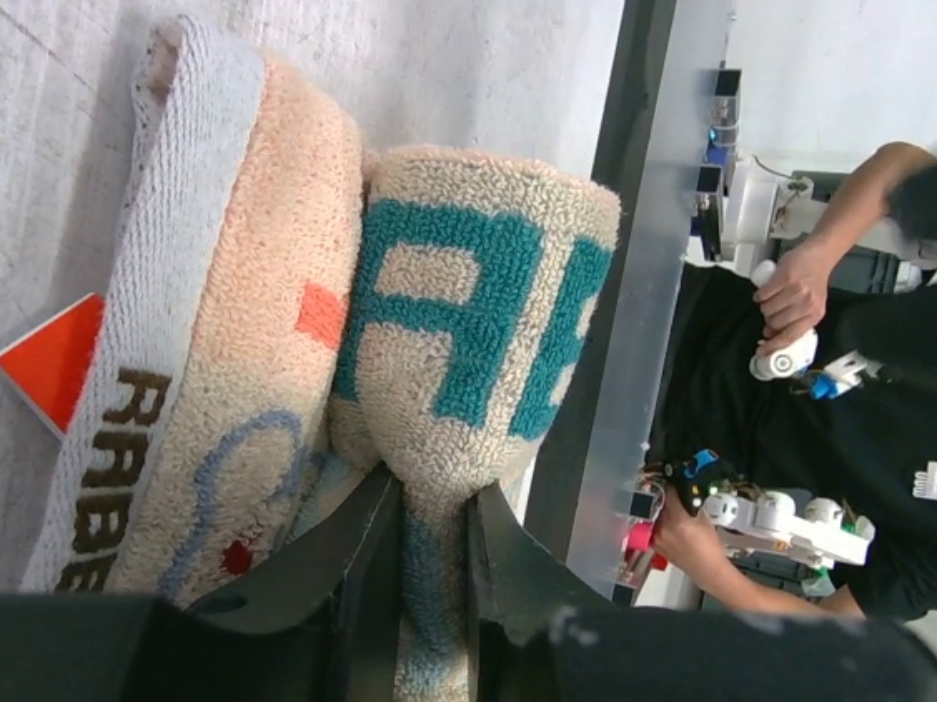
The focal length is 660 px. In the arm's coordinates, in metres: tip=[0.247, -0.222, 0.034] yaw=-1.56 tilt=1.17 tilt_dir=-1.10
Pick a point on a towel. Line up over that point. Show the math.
Towel: at (185, 473)
Spot straight below the gripper: (328, 452)
Error right in the picture ≈ -0.049 m
Error up in the picture ≈ 0.024 m (measured in the arm's xy plane; from this camera angle, the point appears below the landing spot)
Picture right, in the arm's axes = (cos(yaw), sin(yaw)) = (cos(-1.56), sin(-1.56)) = (0.011, -1.000)
Picture up, in the arm's axes = (-sin(yaw), cos(yaw)) = (1.000, 0.011)
Move = error right * picture right + error up * picture up = -0.049 * (0.011, -1.000) + 0.024 * (1.000, 0.011) = (0.023, 0.049) m
Target = tip + move = (0.247, -0.222) + (0.023, 0.049) = (0.270, -0.173) m
Length of the move = sqrt(0.023^2 + 0.049^2) = 0.054 m
Lined up already (within 0.02 m)? 0.054 >= 0.02, so no
